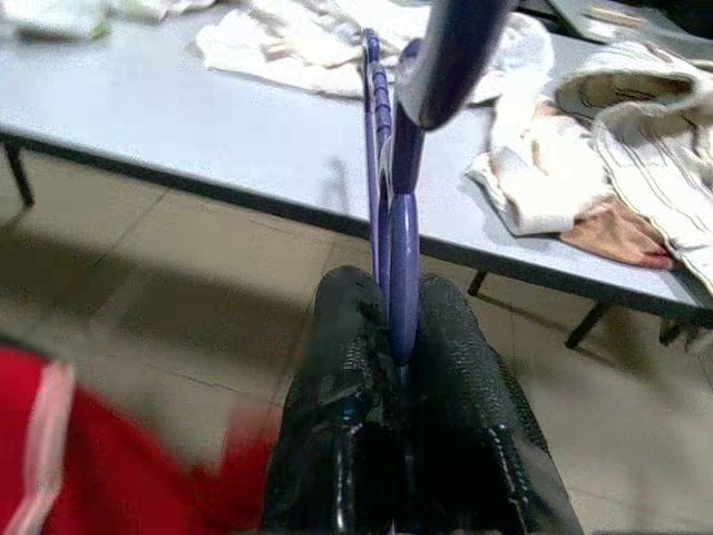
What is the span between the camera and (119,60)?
39.5 centimetres

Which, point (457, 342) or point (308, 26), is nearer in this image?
point (457, 342)

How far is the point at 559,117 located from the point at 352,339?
0.43 meters

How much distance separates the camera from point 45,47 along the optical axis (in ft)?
1.26

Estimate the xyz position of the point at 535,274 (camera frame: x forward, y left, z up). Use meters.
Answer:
(0.282, -0.114, -0.010)

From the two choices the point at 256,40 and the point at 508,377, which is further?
the point at 256,40

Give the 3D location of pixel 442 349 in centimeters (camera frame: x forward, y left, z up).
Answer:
(6.6, -1.3, -1.3)

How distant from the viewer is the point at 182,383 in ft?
3.13

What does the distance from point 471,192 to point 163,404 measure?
2.731 ft

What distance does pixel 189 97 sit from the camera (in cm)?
36.9

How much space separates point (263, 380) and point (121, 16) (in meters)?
0.73

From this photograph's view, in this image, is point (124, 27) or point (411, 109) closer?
point (411, 109)

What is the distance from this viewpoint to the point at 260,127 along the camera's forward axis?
1.156 feet

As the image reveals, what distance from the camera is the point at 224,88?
392mm

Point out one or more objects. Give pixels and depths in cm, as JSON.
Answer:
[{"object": "purple bar", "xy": [400, 246], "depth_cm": 7.3}]

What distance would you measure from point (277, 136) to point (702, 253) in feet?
0.99

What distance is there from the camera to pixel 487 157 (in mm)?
350

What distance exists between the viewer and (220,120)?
0.35 meters
